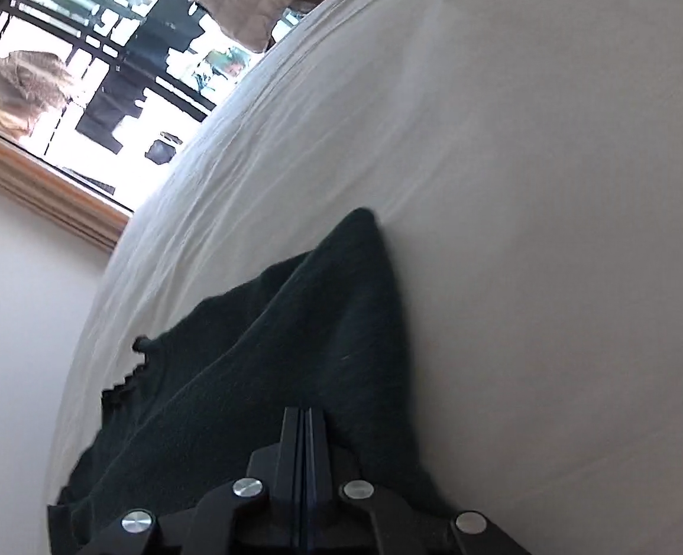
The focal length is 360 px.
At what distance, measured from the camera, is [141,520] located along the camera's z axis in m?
0.056

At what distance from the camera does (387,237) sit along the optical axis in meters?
0.161

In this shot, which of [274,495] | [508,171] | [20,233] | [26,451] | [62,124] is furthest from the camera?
[62,124]

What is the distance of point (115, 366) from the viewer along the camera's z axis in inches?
15.40

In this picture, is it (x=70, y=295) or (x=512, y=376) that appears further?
(x=70, y=295)

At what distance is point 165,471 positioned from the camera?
15.4 cm

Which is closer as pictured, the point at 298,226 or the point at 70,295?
the point at 298,226

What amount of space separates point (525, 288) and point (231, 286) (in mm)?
196

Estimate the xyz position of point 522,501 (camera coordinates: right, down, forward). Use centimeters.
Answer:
(4.7, 5.4, 7.0)

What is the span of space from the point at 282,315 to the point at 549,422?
0.117 metres

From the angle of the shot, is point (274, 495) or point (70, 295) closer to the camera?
point (274, 495)

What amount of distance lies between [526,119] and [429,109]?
0.231 feet

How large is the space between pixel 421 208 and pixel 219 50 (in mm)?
3290

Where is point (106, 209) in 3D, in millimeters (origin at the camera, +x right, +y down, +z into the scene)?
(-1419, -465, 1871)

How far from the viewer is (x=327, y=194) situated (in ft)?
0.717

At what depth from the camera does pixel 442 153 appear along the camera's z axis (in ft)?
0.542

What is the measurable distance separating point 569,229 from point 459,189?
0.176ft

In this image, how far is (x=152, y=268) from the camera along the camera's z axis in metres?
0.487

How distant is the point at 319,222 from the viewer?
208 mm

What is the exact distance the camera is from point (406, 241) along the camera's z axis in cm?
15.0

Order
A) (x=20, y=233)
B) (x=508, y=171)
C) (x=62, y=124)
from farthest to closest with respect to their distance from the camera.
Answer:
1. (x=62, y=124)
2. (x=20, y=233)
3. (x=508, y=171)

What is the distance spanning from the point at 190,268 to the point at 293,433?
275 millimetres

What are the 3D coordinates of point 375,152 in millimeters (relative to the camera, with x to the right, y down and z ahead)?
(21, -75, 208)
